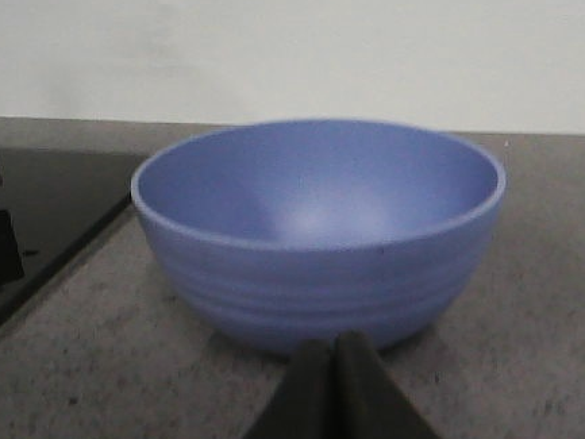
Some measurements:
[INFO] foreground pick, the surface at (215, 414) vs the surface at (335, 418): surface at (335, 418)
[INFO] foreground pick, the surface at (539, 268) vs the surface at (93, 11): surface at (539, 268)
[INFO] foreground pick, the surface at (212, 33) vs the surface at (100, 350): surface at (100, 350)
